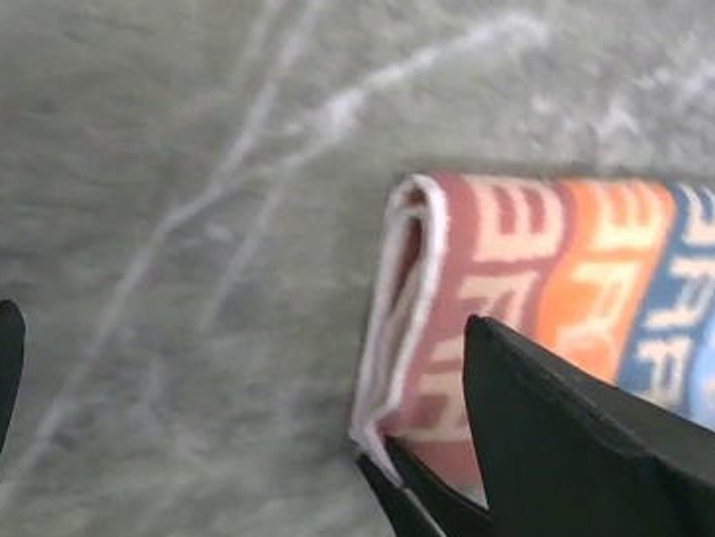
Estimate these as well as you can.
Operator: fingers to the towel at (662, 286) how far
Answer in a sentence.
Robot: The Euclidean distance from the gripper fingertips to the towel at (662, 286) is 25.3 centimetres.
